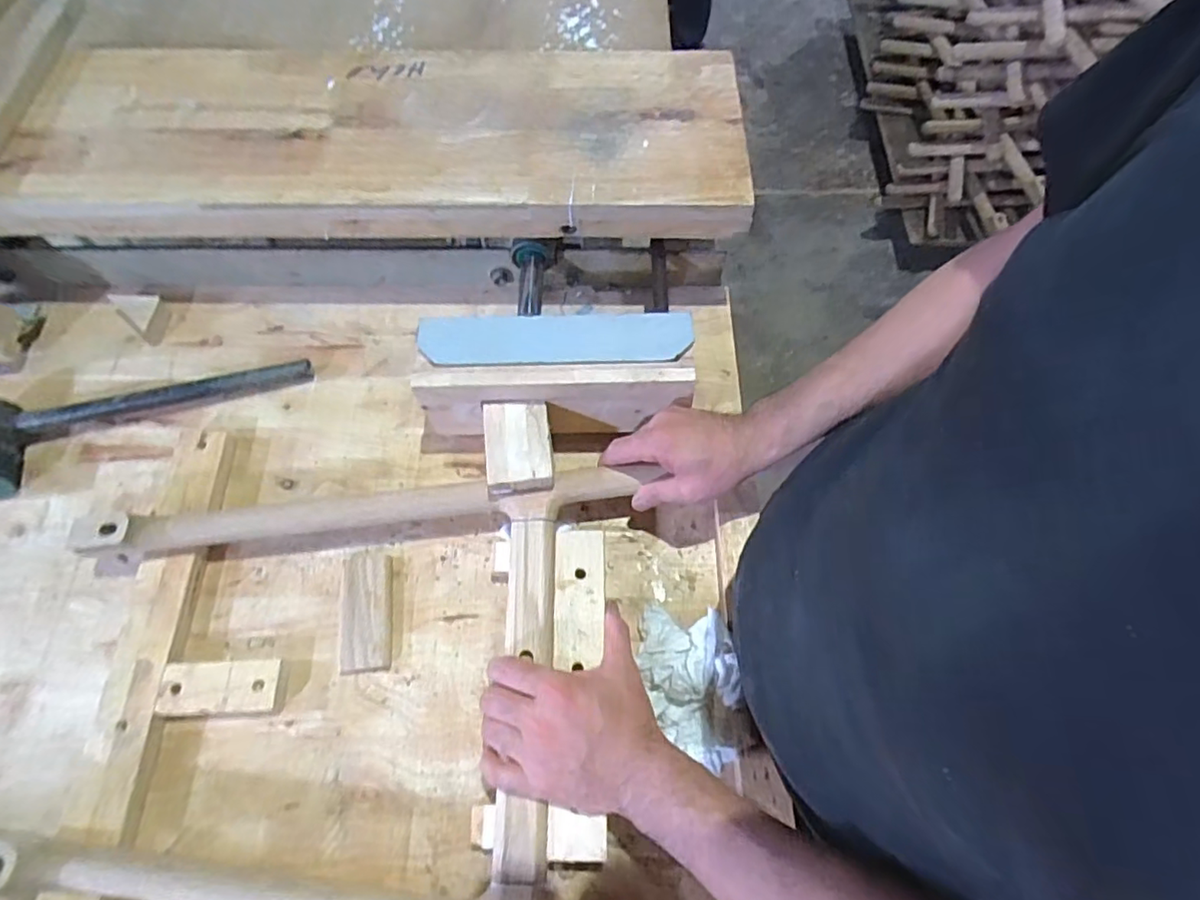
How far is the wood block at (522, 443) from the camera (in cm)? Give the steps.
Edge pixels: (518, 403), (518, 494)
Physical span ~ 8.3 cm
Span in pixels = 494 - 403 = 91 px
Focal length ~ 600 px
Depth = focal length * physical span / span in pixels = 600 * 8.3 / 91 = 54.7 cm
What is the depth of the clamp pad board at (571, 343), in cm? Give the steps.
Edge pixels: (416, 341), (694, 336)
Physical span ~ 25.4 cm
Span in pixels = sqrt((694 - 416)**2 + (341 - 336)**2) = 278 px
Depth = focal length * physical span / span in pixels = 600 * 25.4 / 278 = 54.8 cm
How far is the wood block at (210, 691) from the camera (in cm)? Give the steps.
Edge pixels: (158, 690), (280, 686)
Physical span ~ 10.7 cm
Span in pixels = sqrt((280 - 158)**2 + (690 - 686)**2) = 122 px
Depth = focal length * physical span / span in pixels = 600 * 10.7 / 122 = 52.6 cm
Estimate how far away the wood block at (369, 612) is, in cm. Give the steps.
Edge pixels: (366, 550), (366, 673)
Physical span ~ 11.4 cm
Span in pixels = 673 - 550 = 123 px
Depth = focal length * physical span / span in pixels = 600 * 11.4 / 123 = 55.6 cm
